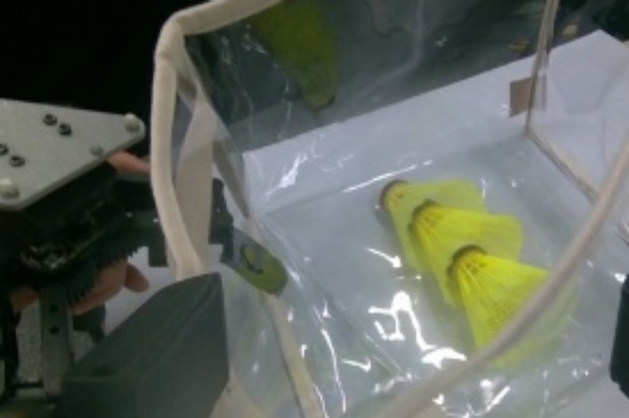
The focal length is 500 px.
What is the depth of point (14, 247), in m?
0.211
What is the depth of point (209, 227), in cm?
23.5
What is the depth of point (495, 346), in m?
0.127
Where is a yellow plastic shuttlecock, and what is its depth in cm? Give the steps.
Pixel: (447, 227)
Opposite edges: (425, 266), (491, 213)
Apparent size = √((491 − 425)² + (266 − 213)²) = 85 px
Physical size ≈ 5.3 cm
Distance from the camera = focal length × physical size ÷ apparent size = 500 × 5.3 ÷ 85 = 31.2 cm
